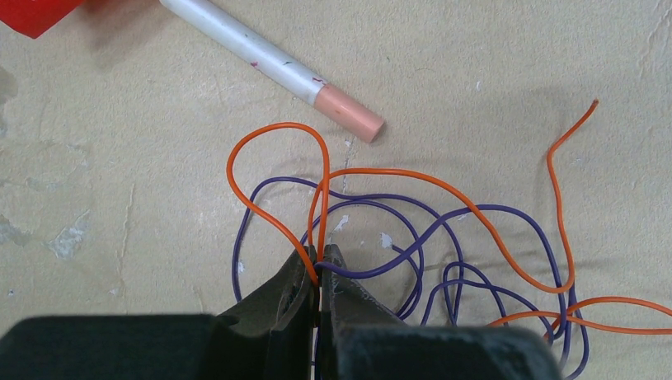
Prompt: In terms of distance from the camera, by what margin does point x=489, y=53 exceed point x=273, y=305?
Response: 75 millimetres

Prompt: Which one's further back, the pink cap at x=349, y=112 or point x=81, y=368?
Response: The pink cap at x=349, y=112

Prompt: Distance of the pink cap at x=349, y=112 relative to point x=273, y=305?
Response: 98 millimetres

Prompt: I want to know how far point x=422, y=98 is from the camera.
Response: 161 millimetres

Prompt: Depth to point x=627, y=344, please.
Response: 158 millimetres

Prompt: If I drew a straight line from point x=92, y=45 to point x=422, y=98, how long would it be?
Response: 160 millimetres

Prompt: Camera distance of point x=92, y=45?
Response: 171 millimetres

